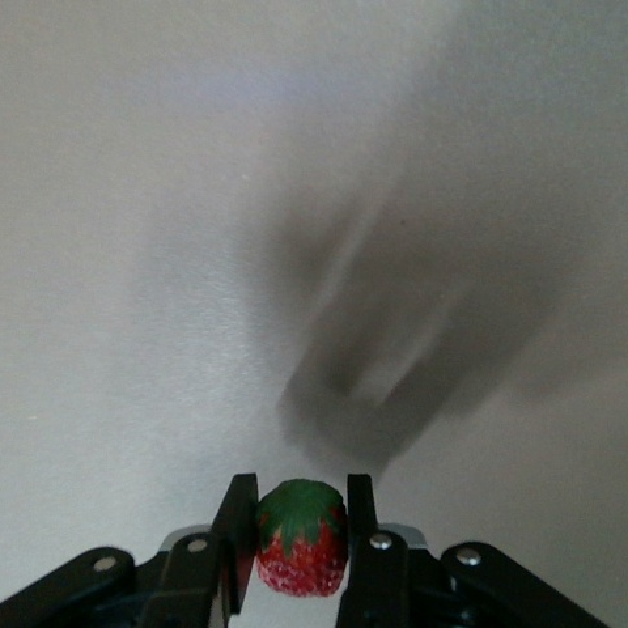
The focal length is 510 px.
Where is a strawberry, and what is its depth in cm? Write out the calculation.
Position in the image: (301, 517)
Endpoints: (302, 479), (302, 595)
Span in the image = 595 − 479 = 116 px
Actual span ≈ 3.3 cm
Distance = focal length × actual span ÷ span in the image = 510 × 3.3 ÷ 116 = 14.5 cm
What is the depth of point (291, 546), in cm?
14.7
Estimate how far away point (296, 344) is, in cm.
16.4
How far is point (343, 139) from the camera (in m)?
0.14
